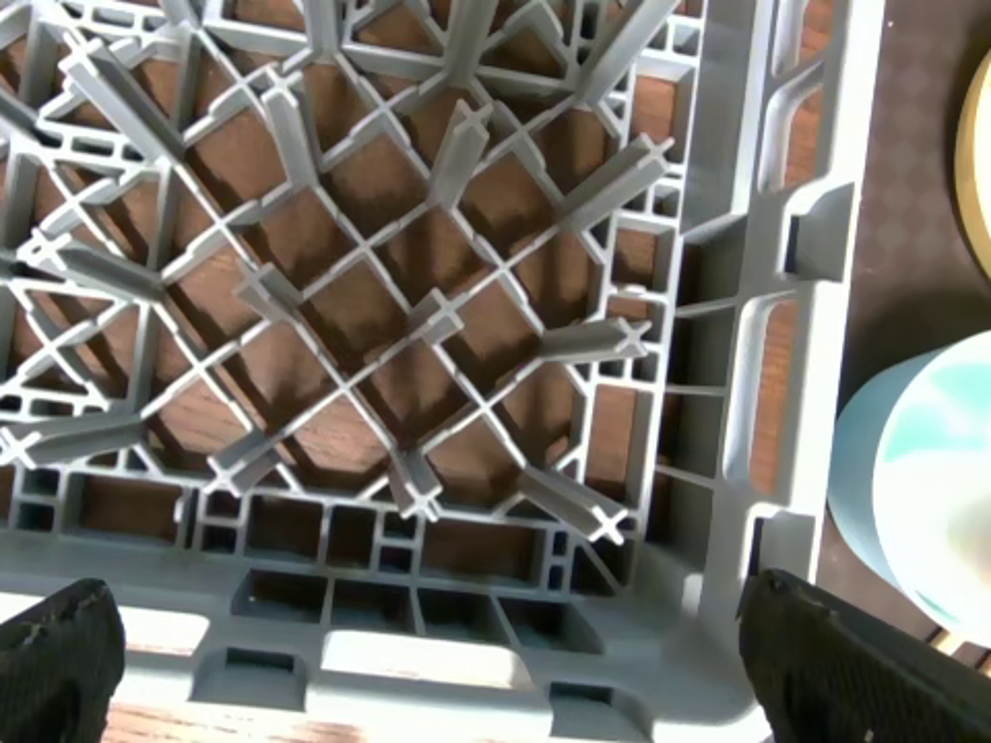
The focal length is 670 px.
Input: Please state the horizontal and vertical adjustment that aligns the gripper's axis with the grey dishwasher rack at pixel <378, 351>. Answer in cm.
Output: 1.8 left / 3.8 down
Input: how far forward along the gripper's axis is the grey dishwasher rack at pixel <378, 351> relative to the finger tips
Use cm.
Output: 17.3
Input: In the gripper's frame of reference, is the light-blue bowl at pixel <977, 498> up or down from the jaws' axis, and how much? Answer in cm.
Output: 6.5 down
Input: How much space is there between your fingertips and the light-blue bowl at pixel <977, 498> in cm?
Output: 22.9
